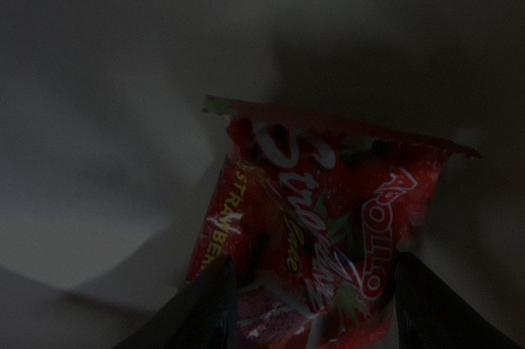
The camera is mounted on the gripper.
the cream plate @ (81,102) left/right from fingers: 2.2 in left
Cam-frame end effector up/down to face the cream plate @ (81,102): Up
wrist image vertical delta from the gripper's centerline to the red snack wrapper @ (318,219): 0.9 in up
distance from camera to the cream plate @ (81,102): 3.6 in
